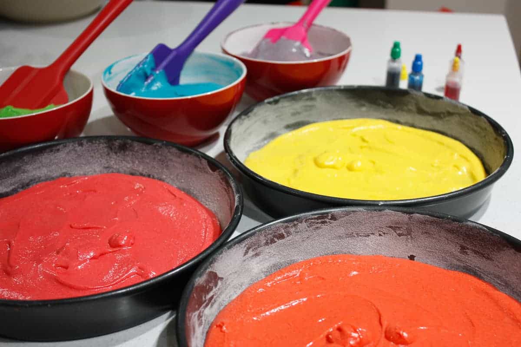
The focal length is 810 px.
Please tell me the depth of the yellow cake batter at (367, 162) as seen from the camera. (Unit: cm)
Roughly 75.7 cm
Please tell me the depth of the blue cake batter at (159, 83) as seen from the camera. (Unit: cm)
Roughly 82.8 cm
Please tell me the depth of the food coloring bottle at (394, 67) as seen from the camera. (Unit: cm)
Roughly 91.1 cm
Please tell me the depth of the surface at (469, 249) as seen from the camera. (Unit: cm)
Roughly 63.2 cm
